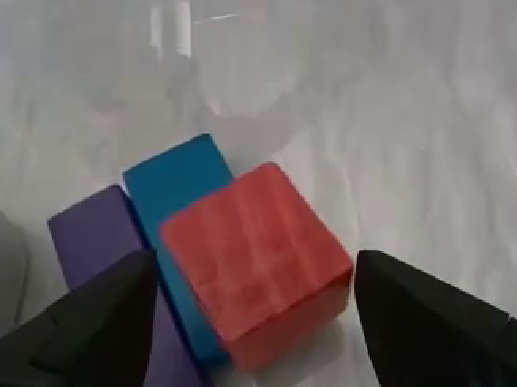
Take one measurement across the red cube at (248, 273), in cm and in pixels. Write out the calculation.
Real span ~ 3.0 cm
Opposite edges: (200, 303), (324, 228)
Apparent span = sqrt((324 - 200)**2 + (303 - 228)**2) = 145 px
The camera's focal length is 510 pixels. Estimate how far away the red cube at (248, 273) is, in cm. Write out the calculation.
Depth = focal length * real span / apparent span = 510 * 3.0 / 145 = 10.6 cm
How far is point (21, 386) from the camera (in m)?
0.05
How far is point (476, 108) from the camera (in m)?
0.15
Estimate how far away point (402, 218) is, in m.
0.14
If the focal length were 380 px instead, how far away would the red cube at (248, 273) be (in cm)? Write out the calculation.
Depth = focal length * real span / apparent span = 380 * 3.0 / 145 = 7.9 cm
